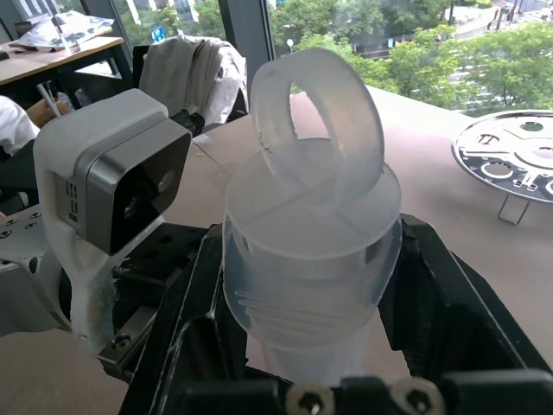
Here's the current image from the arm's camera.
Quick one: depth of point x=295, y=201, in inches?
2.9 inches
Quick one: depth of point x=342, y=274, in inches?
2.8 inches
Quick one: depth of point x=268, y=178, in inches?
3.1 inches
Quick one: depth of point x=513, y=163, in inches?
15.7 inches
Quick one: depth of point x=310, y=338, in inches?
3.0 inches
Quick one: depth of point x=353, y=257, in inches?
2.7 inches
